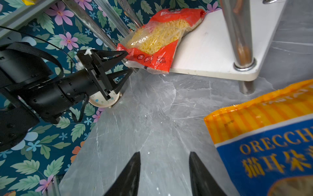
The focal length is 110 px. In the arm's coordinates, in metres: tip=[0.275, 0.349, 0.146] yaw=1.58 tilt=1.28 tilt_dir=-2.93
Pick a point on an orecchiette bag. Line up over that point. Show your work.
Orecchiette bag: at (264, 136)
Going straight down, the gripper lands at: (208, 177)
Error right in the image: about 0.088 m
Error up in the image: about 0.025 m
Image right, in the arm's axes = (cos(yaw), sin(yaw)) = (cos(1.58), sin(1.58)) = (-0.009, 1.000)
Image up, in the arm's axes = (-sin(yaw), cos(yaw)) = (-1.000, -0.009)
Move = error right * image right + error up * image up = 0.088 * (-0.009, 1.000) + 0.025 * (-1.000, -0.009) = (-0.026, 0.088) m
New position = tip + move = (0.275, 0.349) + (-0.026, 0.088) = (0.249, 0.437) m
Distance to move = sqrt((-0.026)^2 + 0.088^2) = 0.092 m
Lined up to begin with (within 0.02 m)? 0.092 >= 0.02, so no
